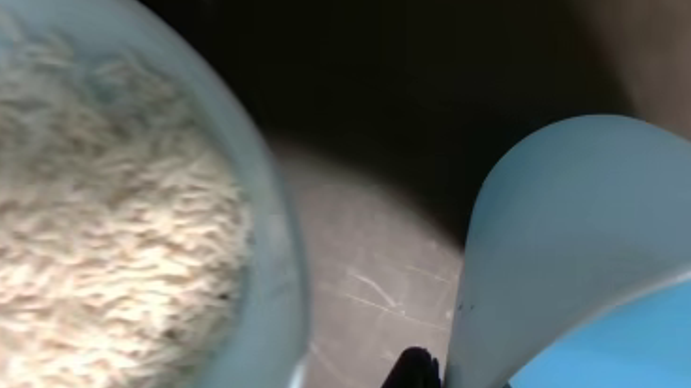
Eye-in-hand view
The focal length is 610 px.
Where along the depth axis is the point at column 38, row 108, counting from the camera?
Around 5.1 in.

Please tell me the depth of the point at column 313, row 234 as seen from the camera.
Roughly 6.0 in from the viewpoint.

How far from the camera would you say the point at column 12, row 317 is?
Its depth is about 5.3 in.

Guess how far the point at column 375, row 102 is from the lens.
It's roughly 5.6 in from the lens.

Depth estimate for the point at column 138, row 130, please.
Estimated at 5.2 in.

